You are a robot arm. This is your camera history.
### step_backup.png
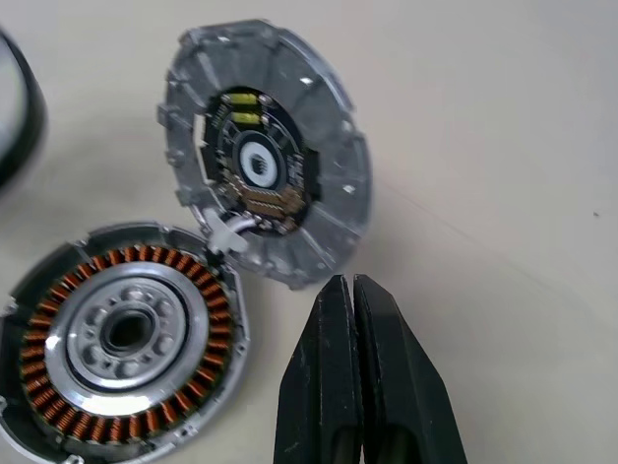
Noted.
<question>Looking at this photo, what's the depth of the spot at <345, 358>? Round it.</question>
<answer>7 cm.</answer>
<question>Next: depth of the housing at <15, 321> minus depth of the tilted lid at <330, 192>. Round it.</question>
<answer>3 cm.</answer>
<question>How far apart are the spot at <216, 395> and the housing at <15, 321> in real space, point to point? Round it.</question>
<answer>8 cm.</answer>
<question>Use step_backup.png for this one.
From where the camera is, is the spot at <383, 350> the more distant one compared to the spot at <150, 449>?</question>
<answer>Nope.</answer>
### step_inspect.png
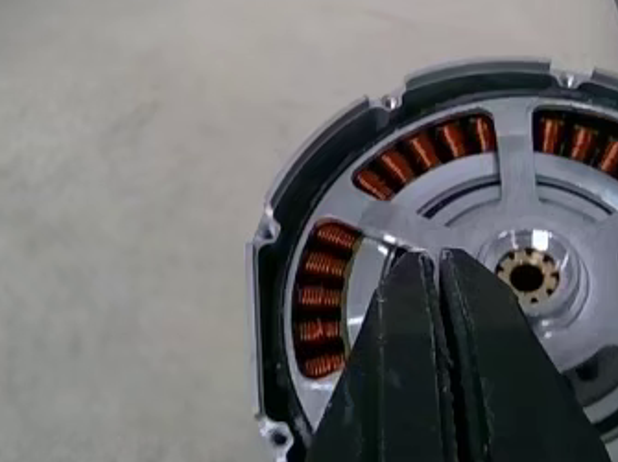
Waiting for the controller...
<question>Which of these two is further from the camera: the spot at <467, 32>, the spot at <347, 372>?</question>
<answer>The spot at <467, 32>.</answer>
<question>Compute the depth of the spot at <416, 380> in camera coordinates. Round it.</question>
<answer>7 cm.</answer>
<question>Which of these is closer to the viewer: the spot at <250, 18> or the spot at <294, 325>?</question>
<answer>The spot at <294, 325>.</answer>
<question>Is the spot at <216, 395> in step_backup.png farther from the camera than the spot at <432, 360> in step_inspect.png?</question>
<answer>Yep.</answer>
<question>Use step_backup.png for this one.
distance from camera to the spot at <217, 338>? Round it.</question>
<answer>14 cm.</answer>
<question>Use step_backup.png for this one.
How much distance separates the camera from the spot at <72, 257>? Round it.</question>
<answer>15 cm.</answer>
